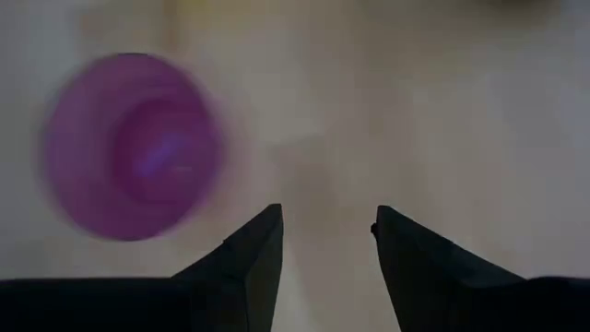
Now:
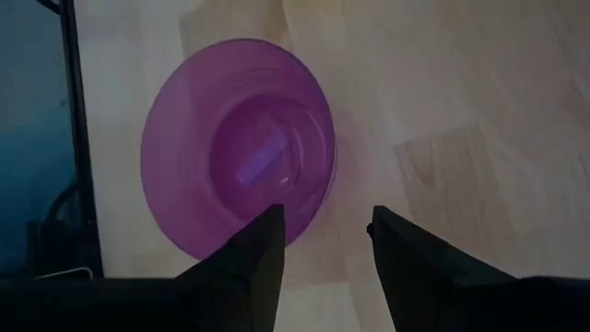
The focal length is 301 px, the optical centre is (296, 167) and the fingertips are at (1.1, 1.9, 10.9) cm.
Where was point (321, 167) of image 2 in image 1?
[213, 163]
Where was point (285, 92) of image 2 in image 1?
[178, 99]
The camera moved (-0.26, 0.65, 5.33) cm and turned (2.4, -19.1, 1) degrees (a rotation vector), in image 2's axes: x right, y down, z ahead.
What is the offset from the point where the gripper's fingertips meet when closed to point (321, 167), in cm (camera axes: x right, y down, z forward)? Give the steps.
Same point in image 1: (213, 163)
Lens distortion: small
With the camera's turn undone = (213, 163) rotated by (-2.4, 19.1, -1) degrees = (315, 176)
Disparity in y = 176 - 167 = 9 px, too small to triangulate
Depth: about 17.9 cm
Right of the camera = (x - centre x) * depth / focal length = (321 - 296) * 17.9 / 301 = 1.5 cm
Down from the camera = (y - centre y) * depth / focal length = (167 - 167) * 17.9 / 301 = 0.0 cm
Offset = (right, down, depth) - fingertips = (1.5, 0.0, 17.9) - (1.1, 1.9, 10.9) = (0.4, -1.9, 7.0) cm
Would the fingertips close on that exact spot? no
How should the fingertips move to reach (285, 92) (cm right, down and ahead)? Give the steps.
Same point in image 1: (178, 99)
Lens distortion: small
With the camera's turn undone = (178, 99) rotated by (-2.4, 19.1, -1) degrees = (283, 117)
Disparity in y = 117 - 92 = 25 px
Pixels from centre = 117 - 167 = -50 px
Depth = (focal length * move down - pixels from centre * move ahead) / disparity = (301 * 0.65 - (-50) * 5.33) / 25 = (195.65 - (-266.5)) / 25 = 462.15 / 25 = 18.5 cm
Right of the camera = (x - centre x) * depth / focal length = (285 - 296) * 18.5 / 301 = -0.7 cm
Down from the camera = (y - centre y) * depth / focal length = (92 - 167) * 18.5 / 301 = -4.6 cm
Offset = (right, down, depth) - fingertips = (-0.7, -4.6, 18.5) - (1.1, 1.9, 10.9) = (-1.8, -6.5, 7.6) cm
Would the fingertips close on that exact spot? no
